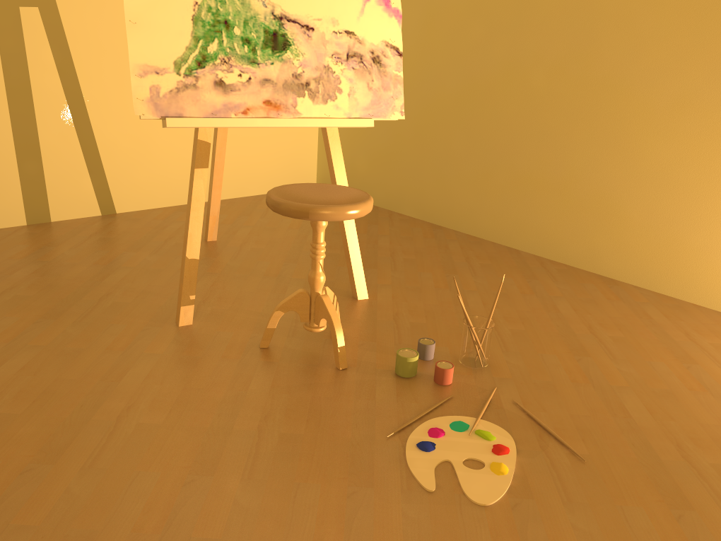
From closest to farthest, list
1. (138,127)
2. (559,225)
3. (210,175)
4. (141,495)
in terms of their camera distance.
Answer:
(141,495), (210,175), (559,225), (138,127)

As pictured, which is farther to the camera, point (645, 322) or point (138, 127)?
point (138, 127)

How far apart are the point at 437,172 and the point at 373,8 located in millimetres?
1486

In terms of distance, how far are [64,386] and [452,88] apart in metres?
2.63

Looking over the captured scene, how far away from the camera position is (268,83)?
2.26 m

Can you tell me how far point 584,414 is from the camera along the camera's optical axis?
6.22 feet

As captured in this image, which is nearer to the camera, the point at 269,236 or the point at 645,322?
the point at 645,322

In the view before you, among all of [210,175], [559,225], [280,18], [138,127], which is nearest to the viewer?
[280,18]

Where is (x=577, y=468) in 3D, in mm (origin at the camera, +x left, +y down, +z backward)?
(-570, 519, -1643)

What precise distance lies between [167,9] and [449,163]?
2023 mm

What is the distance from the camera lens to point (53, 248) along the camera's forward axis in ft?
9.90

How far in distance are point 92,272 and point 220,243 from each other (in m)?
0.69

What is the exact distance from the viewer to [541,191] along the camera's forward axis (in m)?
3.30

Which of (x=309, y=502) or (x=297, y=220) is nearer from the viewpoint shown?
(x=309, y=502)

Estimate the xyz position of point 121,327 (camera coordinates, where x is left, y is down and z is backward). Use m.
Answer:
(0.86, 0.20, -2.26)

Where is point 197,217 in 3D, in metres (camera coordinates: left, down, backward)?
(0.59, -0.19, -2.27)

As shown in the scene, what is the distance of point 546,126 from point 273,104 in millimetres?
1581

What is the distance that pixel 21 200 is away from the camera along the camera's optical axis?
3.29m

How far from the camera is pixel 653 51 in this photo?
2.77m

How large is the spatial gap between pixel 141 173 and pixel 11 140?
710mm

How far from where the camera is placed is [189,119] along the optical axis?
2134mm

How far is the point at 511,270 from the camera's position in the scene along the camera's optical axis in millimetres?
3133

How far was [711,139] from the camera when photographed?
2671 mm
